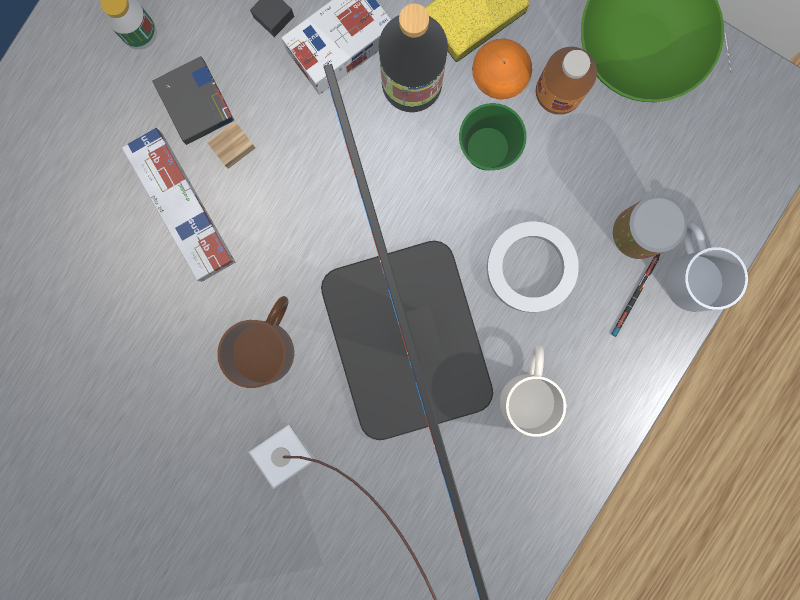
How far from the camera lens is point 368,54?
1497 mm

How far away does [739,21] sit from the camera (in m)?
2.19

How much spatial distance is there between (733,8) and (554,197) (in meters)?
0.85

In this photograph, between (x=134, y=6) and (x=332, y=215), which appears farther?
(x=332, y=215)

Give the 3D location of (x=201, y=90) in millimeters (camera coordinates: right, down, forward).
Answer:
(-244, -257, 1490)

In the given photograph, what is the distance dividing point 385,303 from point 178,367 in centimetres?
26.9

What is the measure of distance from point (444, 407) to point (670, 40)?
1.761 feet

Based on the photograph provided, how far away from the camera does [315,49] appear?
1.45 meters

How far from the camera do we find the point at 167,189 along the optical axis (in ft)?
4.84

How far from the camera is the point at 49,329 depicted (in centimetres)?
150.9

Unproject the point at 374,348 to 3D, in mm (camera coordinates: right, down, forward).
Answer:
(-31, 60, 1497)

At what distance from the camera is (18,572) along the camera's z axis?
1.50 m

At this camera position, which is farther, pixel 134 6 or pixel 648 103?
pixel 648 103

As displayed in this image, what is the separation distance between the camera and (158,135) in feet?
4.85

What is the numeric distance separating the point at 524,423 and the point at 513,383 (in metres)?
0.08

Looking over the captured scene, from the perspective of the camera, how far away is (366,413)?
1494 millimetres
